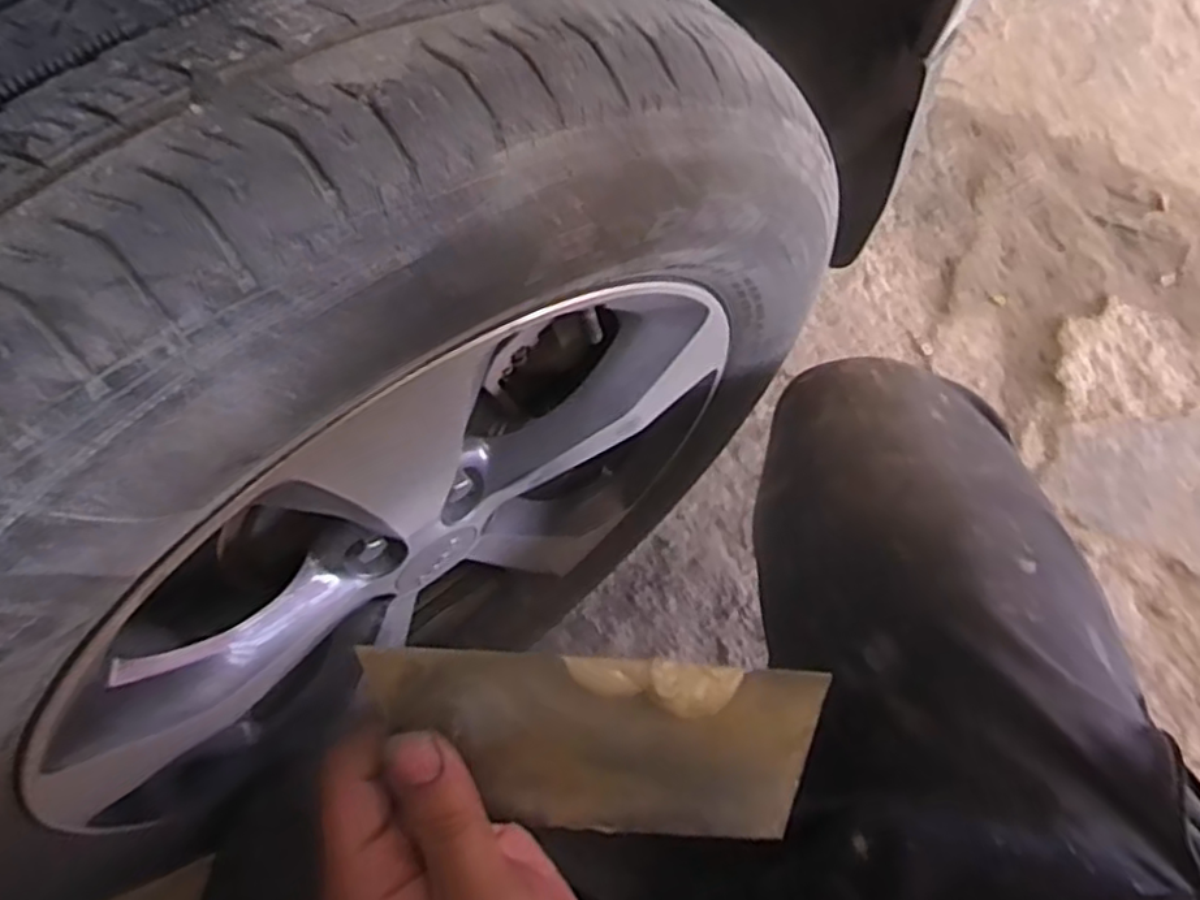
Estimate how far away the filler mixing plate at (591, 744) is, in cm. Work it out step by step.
Endpoints: (360, 699), (817, 729)
Real size ≈ 15.1 cm
Apparent size = sqrt((817 - 360)^2 + (729 - 699)^2) = 458 px
Focal length ≈ 830 px
Depth = focal length * real size / apparent size = 830 * 15.1 / 458 = 27.4 cm
